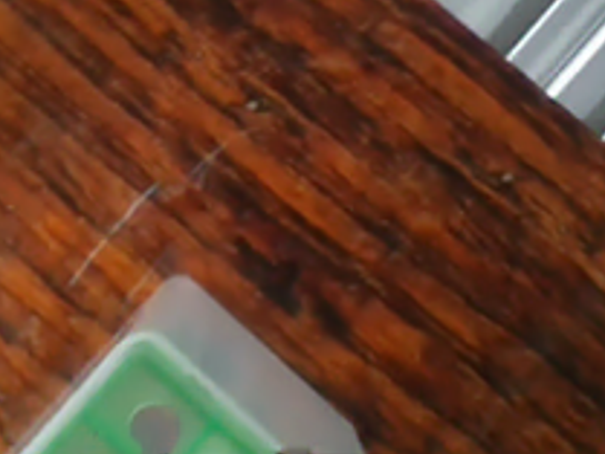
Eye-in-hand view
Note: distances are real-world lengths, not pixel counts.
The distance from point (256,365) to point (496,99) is 5 inches.
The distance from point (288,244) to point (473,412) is 3 inches.
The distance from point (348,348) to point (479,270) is 2 inches.
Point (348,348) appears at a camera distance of 17 inches.
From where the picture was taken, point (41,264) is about 17 inches away.
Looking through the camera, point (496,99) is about 16 inches away.
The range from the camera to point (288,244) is 17 inches.
